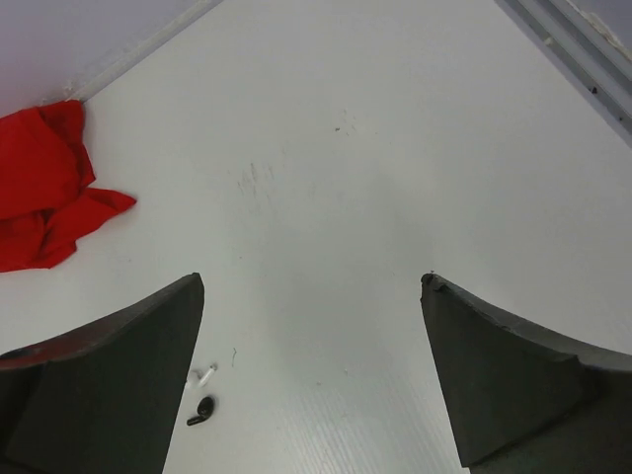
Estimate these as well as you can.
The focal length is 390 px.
[request] What distance along the pointing axis separates the jaws from the black earbud seen at (207, 405)? Spell it out.
[reply] two centimetres
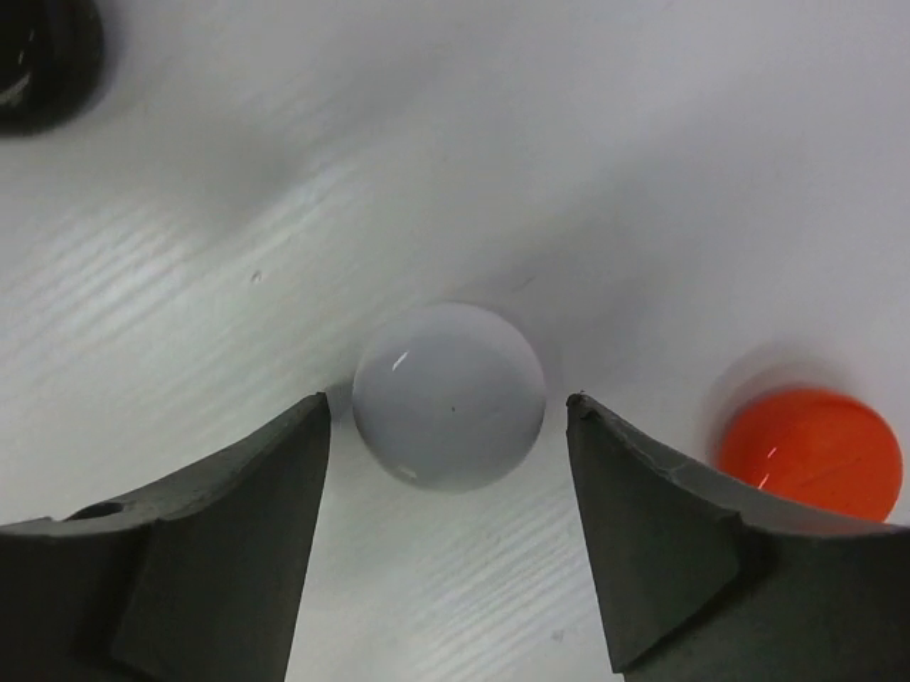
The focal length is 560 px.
[request] What distance along the pointing axis separates the jaws from the black earbud seen at (51, 39)? Spell it out.
[reply] four centimetres
